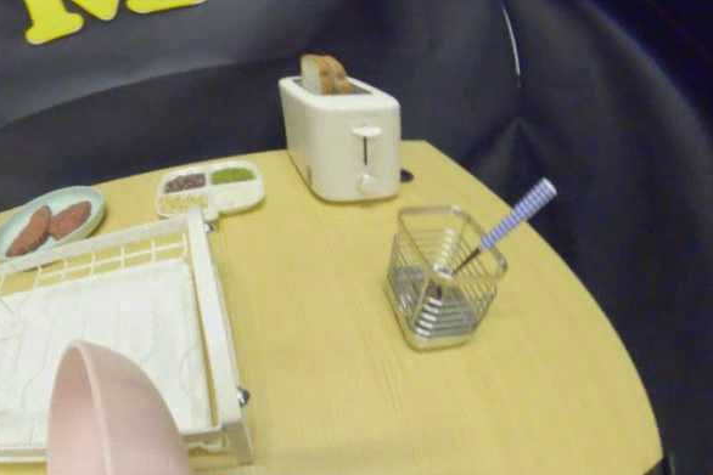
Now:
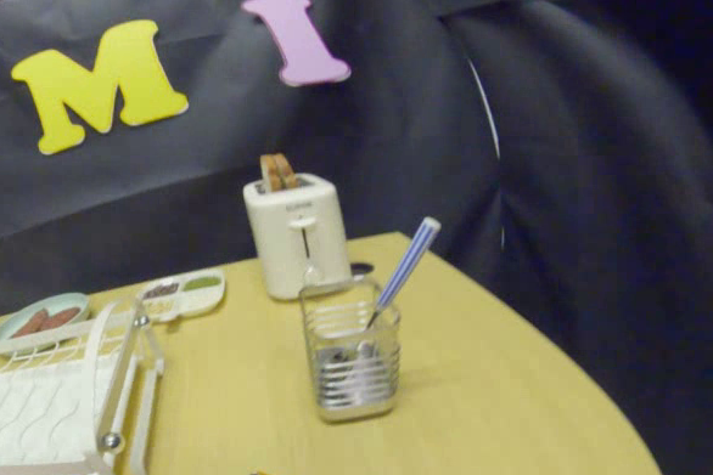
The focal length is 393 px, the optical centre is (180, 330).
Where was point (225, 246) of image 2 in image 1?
[246, 133]
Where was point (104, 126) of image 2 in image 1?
[106, 14]
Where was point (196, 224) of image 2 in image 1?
[213, 109]
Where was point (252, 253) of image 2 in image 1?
[280, 144]
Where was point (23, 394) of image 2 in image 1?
[54, 316]
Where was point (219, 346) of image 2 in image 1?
[274, 254]
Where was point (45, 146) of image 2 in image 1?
[34, 36]
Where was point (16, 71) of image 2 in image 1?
out of view
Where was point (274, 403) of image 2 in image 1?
[355, 325]
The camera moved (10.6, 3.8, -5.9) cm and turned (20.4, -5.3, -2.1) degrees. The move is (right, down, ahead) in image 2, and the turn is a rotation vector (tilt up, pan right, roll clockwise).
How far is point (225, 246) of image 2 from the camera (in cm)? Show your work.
Same point in image 1: (246, 133)
Lens distortion: too large to triangulate
Depth ≈ 85.1 cm
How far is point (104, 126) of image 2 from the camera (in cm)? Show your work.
Same point in image 1: (106, 14)
Lens distortion: too large to triangulate
Depth ≈ 73.1 cm
